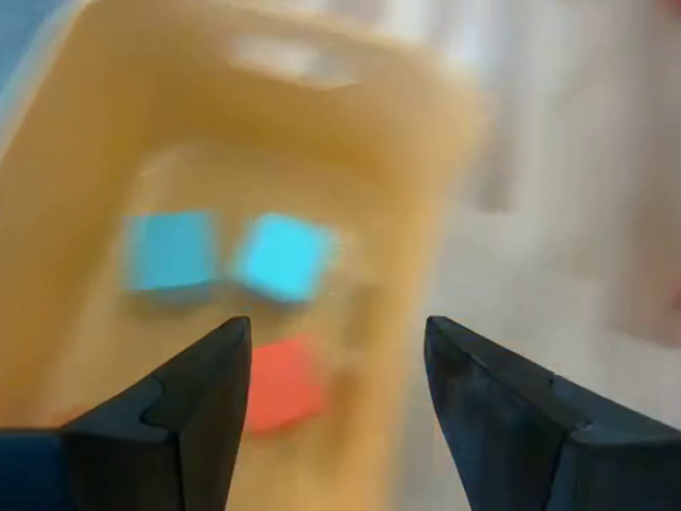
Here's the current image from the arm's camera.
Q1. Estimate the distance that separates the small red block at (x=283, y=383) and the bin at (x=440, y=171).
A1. 9.7 cm

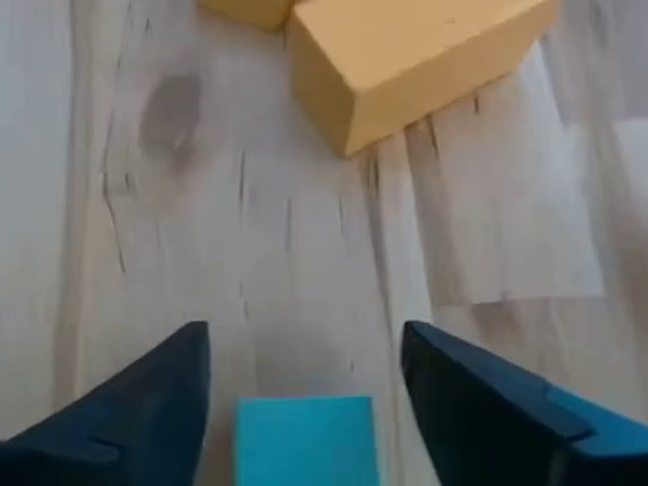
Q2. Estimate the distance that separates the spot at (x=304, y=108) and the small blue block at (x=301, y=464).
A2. 9.6 cm

